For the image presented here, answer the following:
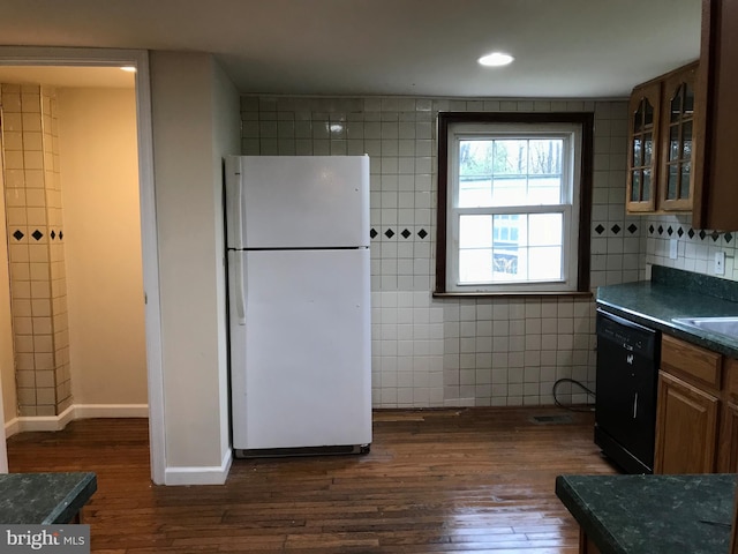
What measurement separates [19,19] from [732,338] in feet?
10.0

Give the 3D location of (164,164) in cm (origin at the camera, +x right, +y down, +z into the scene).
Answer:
(-100, -55, 276)

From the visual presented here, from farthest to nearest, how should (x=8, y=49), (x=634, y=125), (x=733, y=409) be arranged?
1. (x=634, y=125)
2. (x=8, y=49)
3. (x=733, y=409)

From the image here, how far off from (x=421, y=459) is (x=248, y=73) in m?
2.37

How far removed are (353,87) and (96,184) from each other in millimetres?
1805

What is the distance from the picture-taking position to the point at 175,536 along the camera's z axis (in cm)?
247

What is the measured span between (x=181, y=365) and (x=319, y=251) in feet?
3.05

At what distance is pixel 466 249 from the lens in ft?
13.1

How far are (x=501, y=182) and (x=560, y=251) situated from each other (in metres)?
0.65

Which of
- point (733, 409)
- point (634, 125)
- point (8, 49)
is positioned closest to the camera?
point (733, 409)

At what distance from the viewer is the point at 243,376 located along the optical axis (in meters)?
3.11

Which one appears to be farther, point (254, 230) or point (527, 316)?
point (527, 316)

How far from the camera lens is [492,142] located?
3918 mm

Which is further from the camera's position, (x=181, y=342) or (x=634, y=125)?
(x=634, y=125)

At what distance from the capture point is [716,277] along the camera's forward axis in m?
3.20

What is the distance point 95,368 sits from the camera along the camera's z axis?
3893mm

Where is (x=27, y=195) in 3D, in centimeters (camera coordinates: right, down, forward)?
(-215, -51, 356)

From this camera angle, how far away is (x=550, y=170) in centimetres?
395

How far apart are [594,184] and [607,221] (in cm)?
28

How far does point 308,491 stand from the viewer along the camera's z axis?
112 inches

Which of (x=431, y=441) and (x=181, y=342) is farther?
(x=431, y=441)

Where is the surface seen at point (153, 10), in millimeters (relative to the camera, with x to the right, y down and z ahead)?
(-806, -997, 2125)

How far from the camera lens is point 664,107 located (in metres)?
3.10
